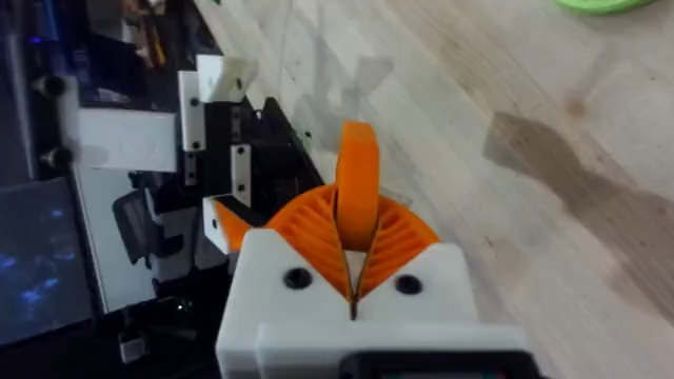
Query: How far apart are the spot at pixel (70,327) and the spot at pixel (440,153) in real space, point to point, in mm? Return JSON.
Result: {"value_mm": 1797}
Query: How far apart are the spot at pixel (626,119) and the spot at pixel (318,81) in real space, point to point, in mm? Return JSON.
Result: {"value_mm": 346}
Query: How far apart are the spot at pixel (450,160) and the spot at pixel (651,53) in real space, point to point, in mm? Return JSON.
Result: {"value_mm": 162}
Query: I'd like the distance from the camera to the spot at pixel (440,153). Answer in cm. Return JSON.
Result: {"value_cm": 36.4}
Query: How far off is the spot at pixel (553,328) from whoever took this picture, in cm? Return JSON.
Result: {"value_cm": 30.2}
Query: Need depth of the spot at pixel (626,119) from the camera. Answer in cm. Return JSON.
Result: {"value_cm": 24.4}
